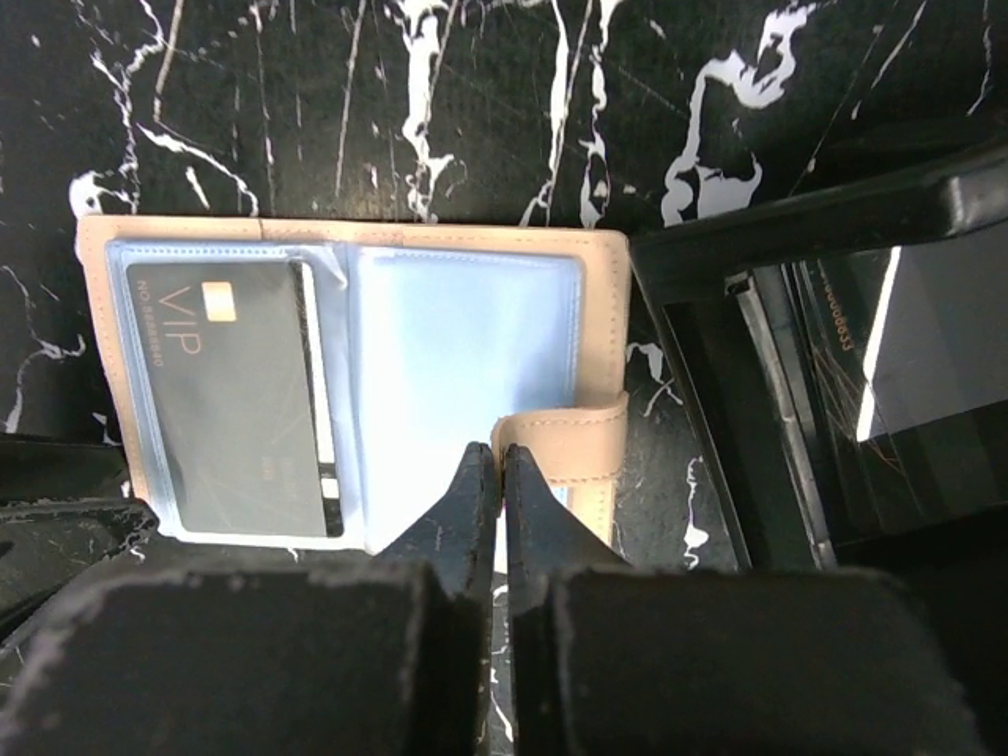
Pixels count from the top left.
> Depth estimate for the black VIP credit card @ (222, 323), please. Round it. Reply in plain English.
The distance from the camera to the black VIP credit card @ (222, 323) is 7 in.
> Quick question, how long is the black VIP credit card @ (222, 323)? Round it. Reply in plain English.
From one end to the other, the black VIP credit card @ (222, 323) is roughly 3 in.
